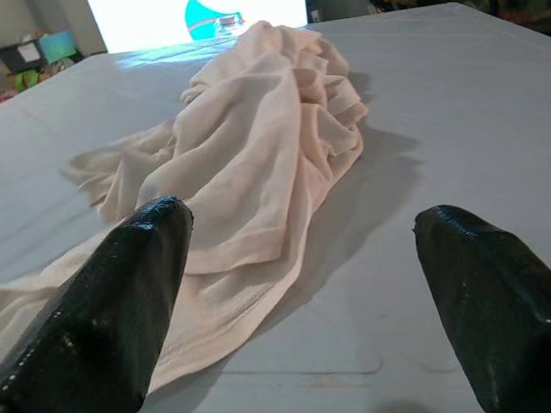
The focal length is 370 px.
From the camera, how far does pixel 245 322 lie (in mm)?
171

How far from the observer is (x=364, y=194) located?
254 millimetres

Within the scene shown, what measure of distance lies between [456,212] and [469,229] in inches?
0.42

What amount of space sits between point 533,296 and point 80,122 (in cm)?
58.8

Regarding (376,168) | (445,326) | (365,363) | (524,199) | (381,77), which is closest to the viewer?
(445,326)

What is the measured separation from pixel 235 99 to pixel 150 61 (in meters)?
0.627

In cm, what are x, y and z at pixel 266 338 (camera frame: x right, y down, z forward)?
(-0.4, 6.2, 17.2)

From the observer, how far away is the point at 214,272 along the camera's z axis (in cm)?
19.2

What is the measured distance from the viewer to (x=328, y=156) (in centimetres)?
25.7

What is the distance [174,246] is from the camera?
9.0 centimetres

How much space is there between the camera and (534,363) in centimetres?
6.1

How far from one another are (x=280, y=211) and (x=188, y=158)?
8.4cm

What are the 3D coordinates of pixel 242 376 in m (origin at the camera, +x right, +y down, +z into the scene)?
(-0.015, 0.074, 0.159)

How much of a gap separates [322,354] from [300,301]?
0.031m

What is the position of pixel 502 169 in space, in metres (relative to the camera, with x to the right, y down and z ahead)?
(0.154, -0.025, 0.249)

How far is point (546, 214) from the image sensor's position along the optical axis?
0.206m

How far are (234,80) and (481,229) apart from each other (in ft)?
0.802

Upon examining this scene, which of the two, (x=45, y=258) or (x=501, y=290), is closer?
(x=501, y=290)

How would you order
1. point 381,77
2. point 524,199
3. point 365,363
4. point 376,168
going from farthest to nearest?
point 381,77 → point 376,168 → point 524,199 → point 365,363

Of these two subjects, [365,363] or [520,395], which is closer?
[520,395]

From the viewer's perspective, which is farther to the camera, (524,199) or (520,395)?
(524,199)

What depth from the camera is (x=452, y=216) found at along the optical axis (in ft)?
0.293

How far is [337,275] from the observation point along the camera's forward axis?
19.6 cm
